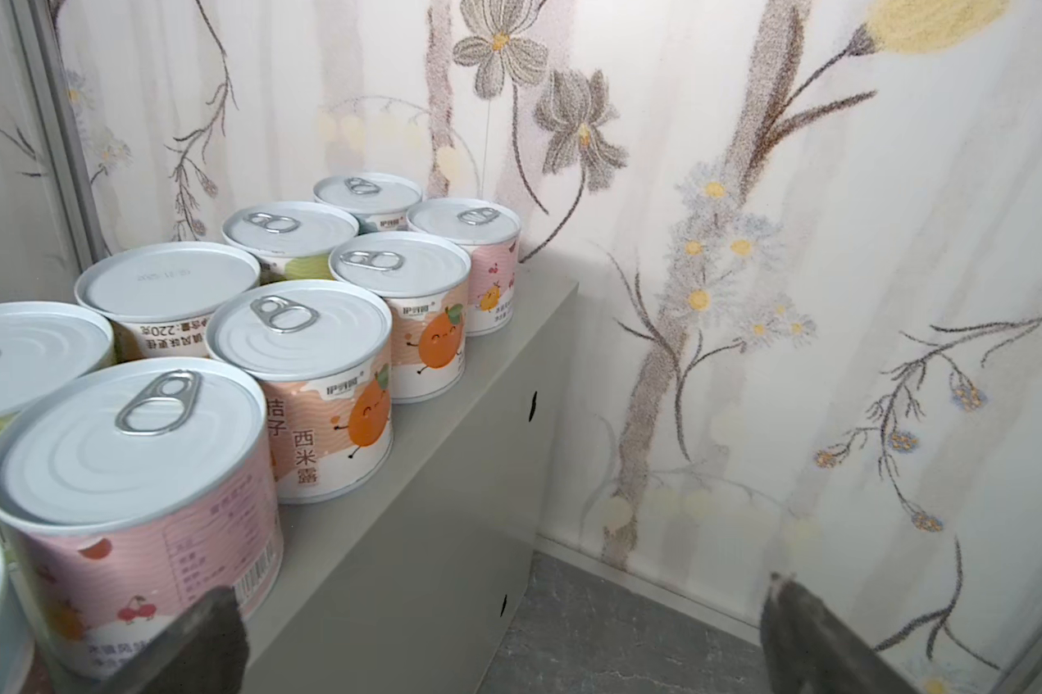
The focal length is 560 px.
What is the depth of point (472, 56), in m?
0.527
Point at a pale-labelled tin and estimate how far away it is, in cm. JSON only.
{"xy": [303, 333], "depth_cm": 23.4}
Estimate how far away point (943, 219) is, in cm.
43.3
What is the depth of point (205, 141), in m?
0.683
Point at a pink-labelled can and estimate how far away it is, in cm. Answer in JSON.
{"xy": [478, 224], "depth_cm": 36.1}
